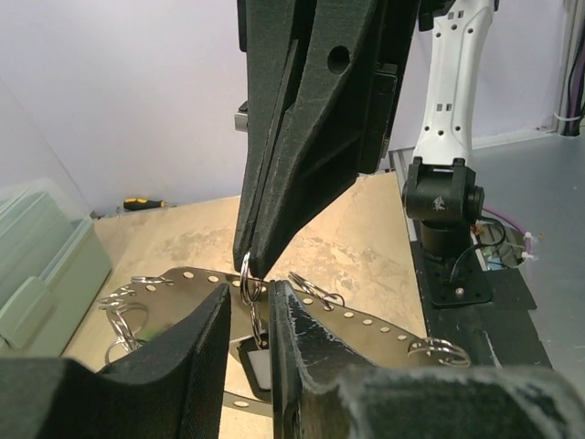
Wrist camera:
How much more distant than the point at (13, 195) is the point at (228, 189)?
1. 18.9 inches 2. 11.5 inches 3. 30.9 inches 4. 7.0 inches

2

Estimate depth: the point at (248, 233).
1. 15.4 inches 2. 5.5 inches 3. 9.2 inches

2

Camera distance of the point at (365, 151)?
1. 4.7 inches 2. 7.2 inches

2

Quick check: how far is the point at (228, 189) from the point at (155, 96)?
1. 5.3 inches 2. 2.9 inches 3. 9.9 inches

3

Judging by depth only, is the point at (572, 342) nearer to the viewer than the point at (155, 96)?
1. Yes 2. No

1

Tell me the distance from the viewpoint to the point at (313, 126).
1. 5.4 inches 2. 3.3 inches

1

